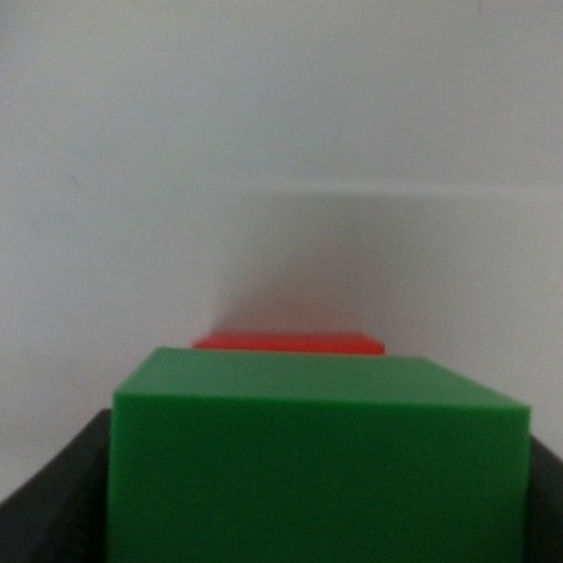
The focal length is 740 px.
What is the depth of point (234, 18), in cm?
24.2
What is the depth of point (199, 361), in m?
0.153
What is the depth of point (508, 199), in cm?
23.7
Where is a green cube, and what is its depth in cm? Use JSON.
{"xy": [296, 457], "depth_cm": 9.3}
